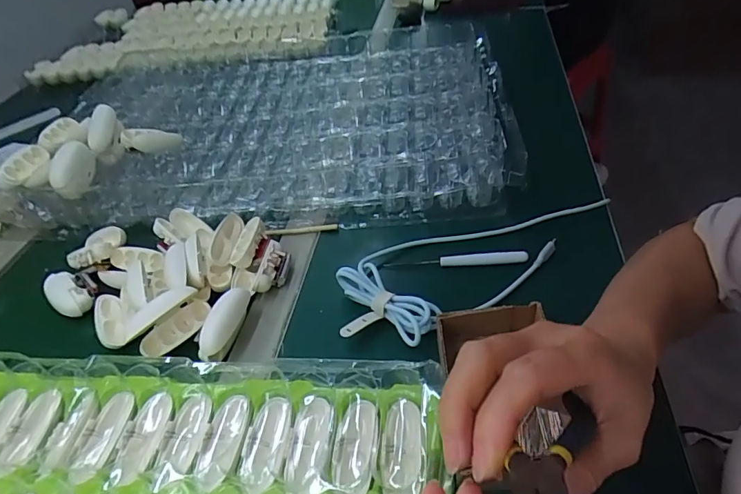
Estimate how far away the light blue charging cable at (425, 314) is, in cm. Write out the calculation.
Edge pixels: (341, 336), (608, 199)
True span ≈ 28.1 cm
Span in the image = √((608 − 341)² + (336 − 199)²) = 300 px
Focal length ≈ 460 px
Depth = focal length × true span / span in the image = 460 × 28.1 / 300 = 43.1 cm
